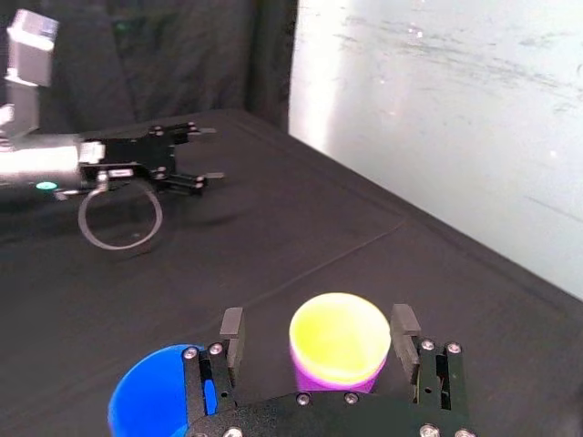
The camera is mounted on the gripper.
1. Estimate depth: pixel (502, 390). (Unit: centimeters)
29.6 cm
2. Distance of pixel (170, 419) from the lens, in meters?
0.248 m
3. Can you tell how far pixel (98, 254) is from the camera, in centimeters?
42.8 cm
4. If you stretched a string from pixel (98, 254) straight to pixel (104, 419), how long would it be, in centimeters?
21.2 cm
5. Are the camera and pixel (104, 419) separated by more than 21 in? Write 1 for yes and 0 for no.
0
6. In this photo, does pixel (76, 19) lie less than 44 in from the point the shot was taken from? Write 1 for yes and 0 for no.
1
